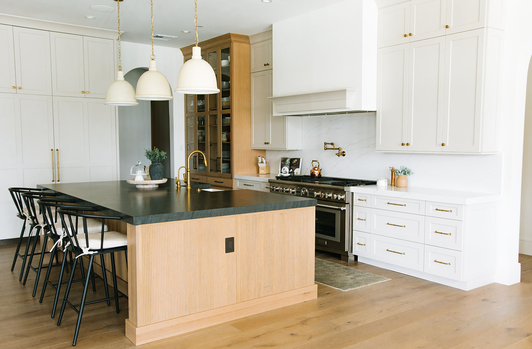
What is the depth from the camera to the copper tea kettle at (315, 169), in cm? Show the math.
Edge pixels: (315, 160), (315, 178)
Physical size across the line of sight ≈ 23.0 cm
Apparent size = 178 − 160 = 18 px
Focal length ≈ 440 px
Depth = focal length × physical size ÷ apparent size = 440 × 23.0 ÷ 18 = 562.2 cm
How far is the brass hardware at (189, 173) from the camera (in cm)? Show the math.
Edge pixels: (190, 152), (190, 188)
Physical size across the line of sight ≈ 35.0 cm
Apparent size = 188 − 152 = 36 px
Depth = focal length × physical size ÷ apparent size = 440 × 35.0 ÷ 36 = 427.8 cm
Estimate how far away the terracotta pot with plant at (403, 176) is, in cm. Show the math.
Edge pixels: (402, 165), (402, 187)
Physical size across the line of sight ≈ 22.6 cm
Apparent size = 187 − 165 = 22 px
Depth = focal length × physical size ÷ apparent size = 440 × 22.6 ÷ 22 = 452.0 cm
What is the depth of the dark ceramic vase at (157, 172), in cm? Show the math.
Edge pixels: (156, 162), (156, 180)
Physical size across the line of sight ≈ 18.0 cm
Apparent size = 180 − 162 = 18 px
Depth = focal length × physical size ÷ apparent size = 440 × 18.0 ÷ 18 = 440.0 cm
